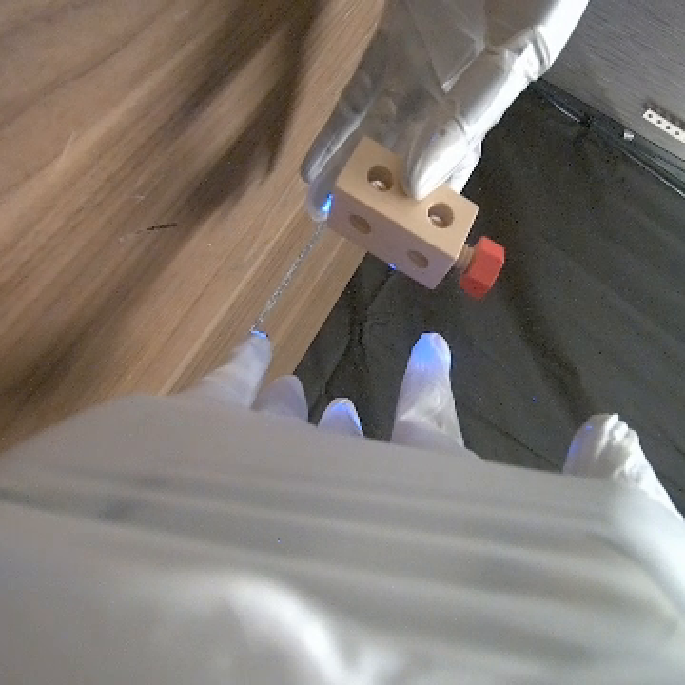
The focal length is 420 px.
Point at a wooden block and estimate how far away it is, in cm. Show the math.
Pixel: (408, 229)
Edges: (340, 177), (460, 251)
Size in pixels = √((460 − 340)² + (251 − 177)²) = 141 px
True size ≈ 6.2 cm
Depth = focal length × true size ÷ size in pixels = 420 × 6.2 ÷ 141 = 18.5 cm
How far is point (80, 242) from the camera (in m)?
0.17
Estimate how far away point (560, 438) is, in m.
0.73
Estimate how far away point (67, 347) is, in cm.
19.3
